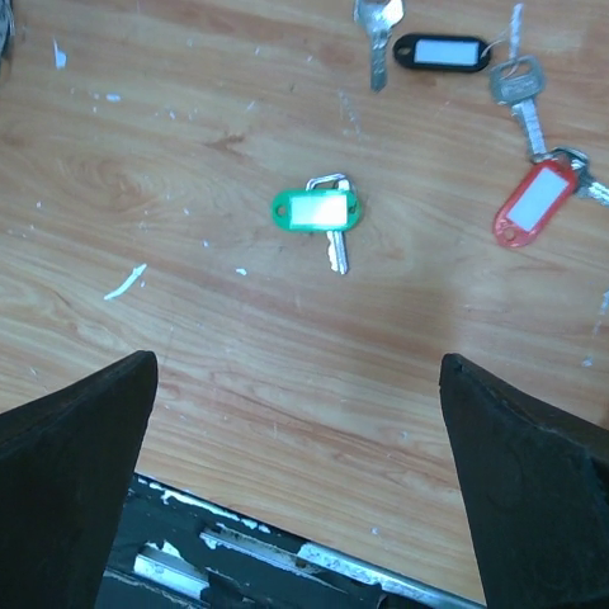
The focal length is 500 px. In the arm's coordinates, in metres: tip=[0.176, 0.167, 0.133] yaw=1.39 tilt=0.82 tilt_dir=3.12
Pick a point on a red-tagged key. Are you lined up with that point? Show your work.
Red-tagged key: pixel (551, 183)
Where the gripper would land if lowered straight down: (342, 323)
Error right in the picture ~ 0.105 m
Error up in the picture ~ 0.073 m
Picture right, in the arm's axes = (cos(yaw), sin(yaw)) = (cos(1.39), sin(1.39)) = (0.180, 0.984)
Picture up, in the arm's axes = (-sin(yaw), cos(yaw)) = (-0.984, 0.180)
Move = error right * picture right + error up * picture up = 0.105 * (0.180, 0.984) + 0.073 * (-0.984, 0.180) = (-0.053, 0.116) m
Goal = tip + move = (0.176, 0.167) + (-0.053, 0.116) = (0.123, 0.283) m
Distance to move = sqrt((-0.053)**2 + 0.116**2) = 0.128 m
Lined up (within 0.02 m)? 0.128 >= 0.02, so no
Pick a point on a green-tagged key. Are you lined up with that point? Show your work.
Green-tagged key: pixel (319, 209)
Where the gripper would land if lowered straight down: (342, 323)
Error right in the picture ~ -0.012 m
Error up in the picture ~ 0.061 m
Picture right, in the arm's axes = (cos(yaw), sin(yaw)) = (cos(1.39), sin(1.39)) = (0.180, 0.984)
Picture up, in the arm's axes = (-sin(yaw), cos(yaw)) = (-0.984, 0.180)
Move = error right * picture right + error up * picture up = -0.012 * (0.180, 0.984) + 0.061 * (-0.984, 0.180) = (-0.062, -0.001) m
Goal = tip + move = (0.176, 0.167) + (-0.062, -0.001) = (0.114, 0.166) m
Distance to move = sqrt((-0.062)**2 + (-0.001)**2) = 0.062 m
Lined up (within 0.02 m)? 0.062 >= 0.02, so no
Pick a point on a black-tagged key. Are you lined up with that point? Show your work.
Black-tagged key: pixel (418, 51)
Where the gripper would land if lowered straight down: (342, 323)
Error right in the picture ~ 0.039 m
Error up in the picture ~ 0.139 m
Picture right, in the arm's axes = (cos(yaw), sin(yaw)) = (cos(1.39), sin(1.39)) = (0.180, 0.984)
Picture up, in the arm's axes = (-sin(yaw), cos(yaw)) = (-0.984, 0.180)
Move = error right * picture right + error up * picture up = 0.039 * (0.180, 0.984) + 0.139 * (-0.984, 0.180) = (-0.130, 0.063) m
Goal = tip + move = (0.176, 0.167) + (-0.130, 0.063) = (0.046, 0.230) m
Distance to move = sqrt((-0.130)**2 + 0.063**2) = 0.144 m
Lined up (within 0.02 m)? 0.144 >= 0.02, so no
